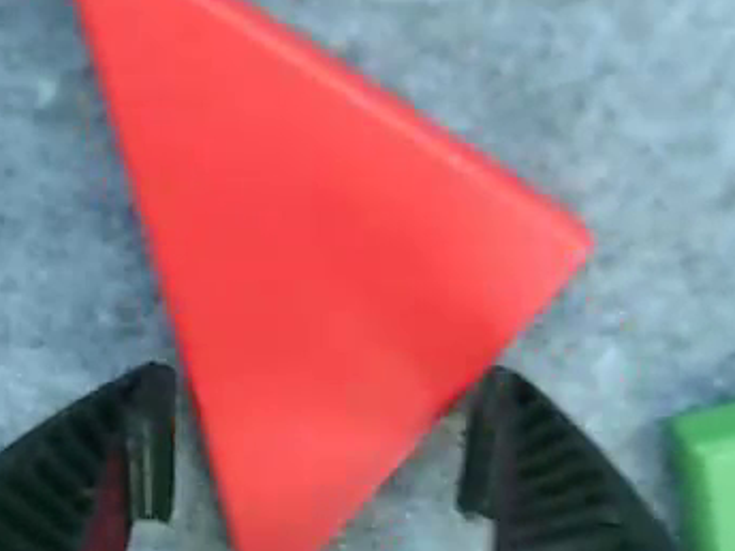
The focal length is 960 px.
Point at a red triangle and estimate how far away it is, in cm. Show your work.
Position in the image: (353, 263)
Edges: (151, 254), (484, 158)
Span in pixels = sqrt((484 - 151)^2 + (254 - 158)^2) = 347 px
Physical span: about 3.8 cm
Depth = focal length * physical span / span in pixels = 960 * 3.8 / 347 = 10.5 cm
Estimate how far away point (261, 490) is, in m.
0.119
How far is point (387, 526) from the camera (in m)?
0.131
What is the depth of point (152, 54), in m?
0.098
